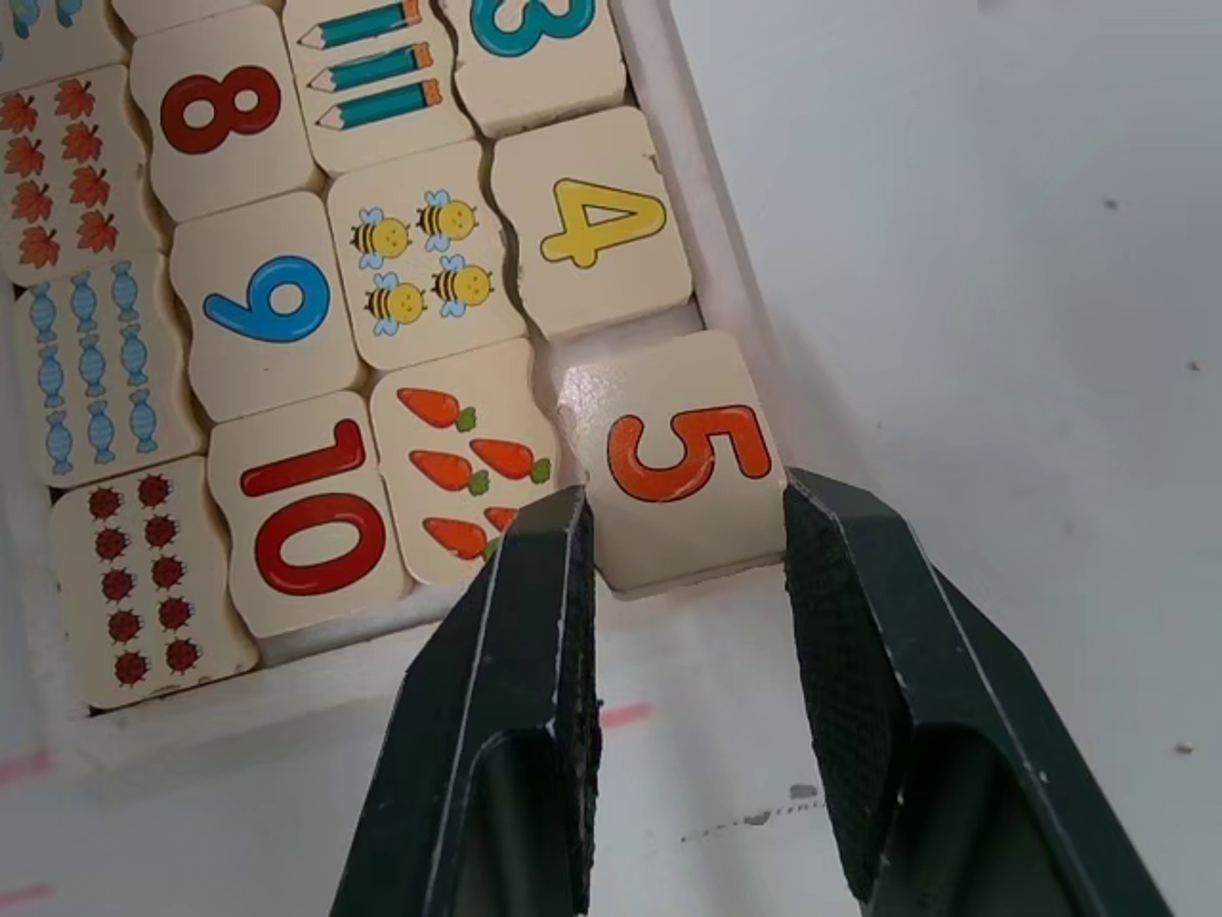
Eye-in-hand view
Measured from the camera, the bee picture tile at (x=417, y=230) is 12 centimeters away.
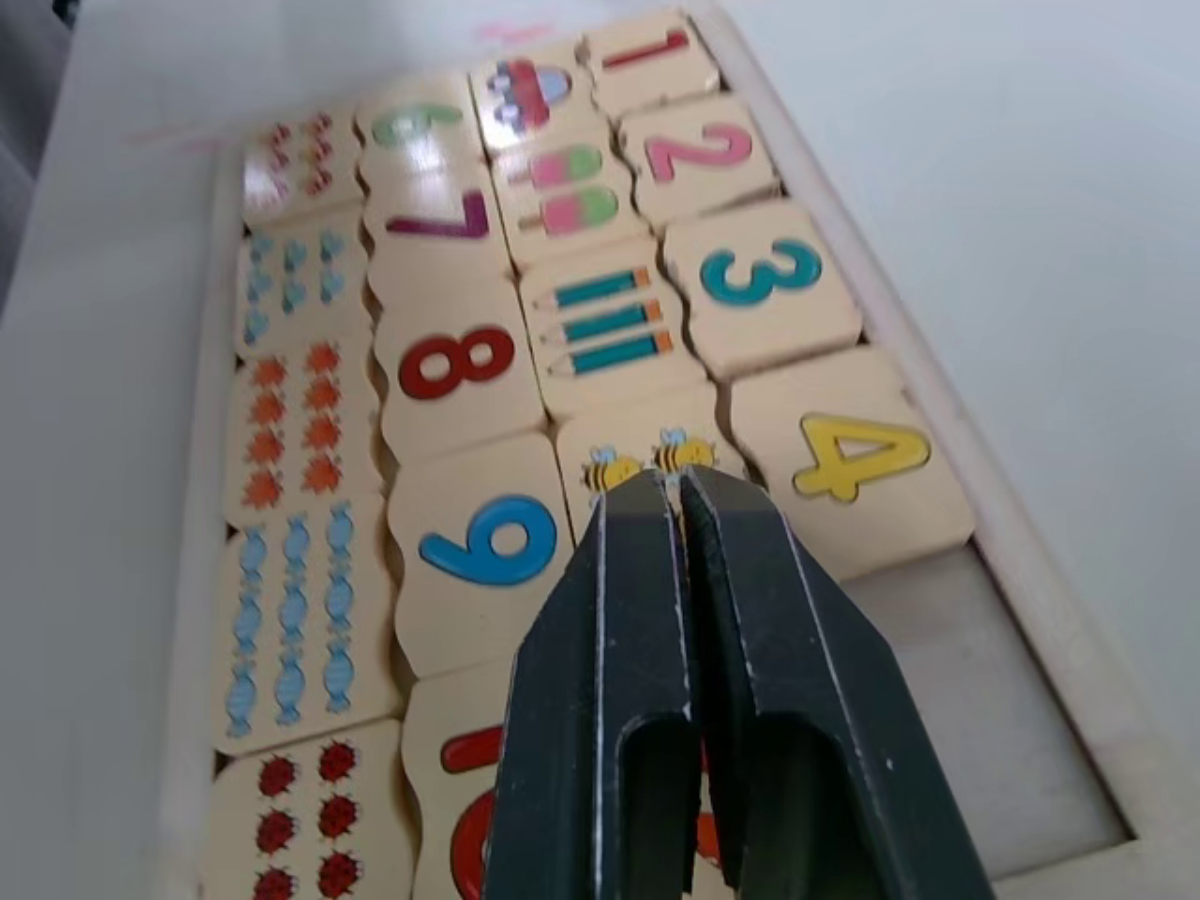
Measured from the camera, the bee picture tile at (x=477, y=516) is 11 centimeters away.
